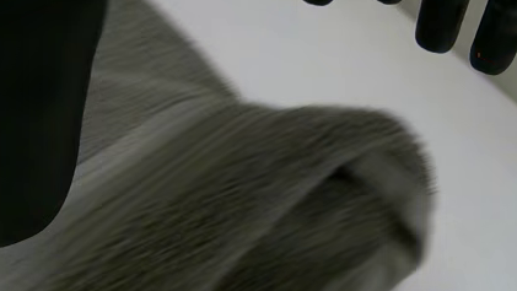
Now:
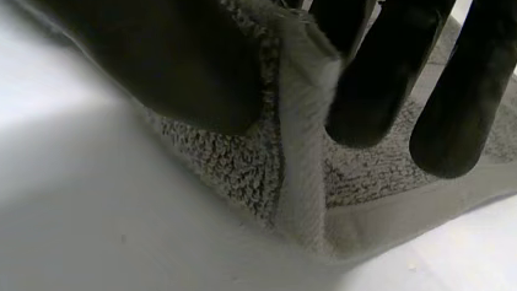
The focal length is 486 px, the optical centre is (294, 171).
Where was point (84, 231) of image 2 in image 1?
out of view
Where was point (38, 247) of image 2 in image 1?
out of view
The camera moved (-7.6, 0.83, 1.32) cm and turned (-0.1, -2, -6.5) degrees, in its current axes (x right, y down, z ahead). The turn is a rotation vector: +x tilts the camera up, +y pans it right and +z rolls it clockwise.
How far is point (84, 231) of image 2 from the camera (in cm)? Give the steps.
Match in image 1: out of view, so can't triangulate
Estimated depth ~ 13.2 cm
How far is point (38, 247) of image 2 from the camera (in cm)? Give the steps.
Match in image 1: out of view, so can't triangulate
Estimated depth ~ 12.4 cm
